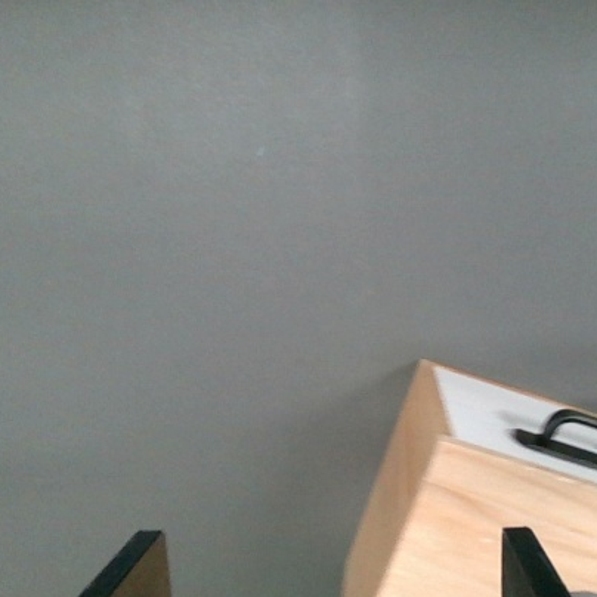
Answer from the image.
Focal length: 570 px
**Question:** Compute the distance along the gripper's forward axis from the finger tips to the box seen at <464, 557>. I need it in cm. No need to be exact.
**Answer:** 23 cm.

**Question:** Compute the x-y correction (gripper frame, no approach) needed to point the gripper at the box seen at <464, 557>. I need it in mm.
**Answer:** Right: 75 mm, down: 107 mm.

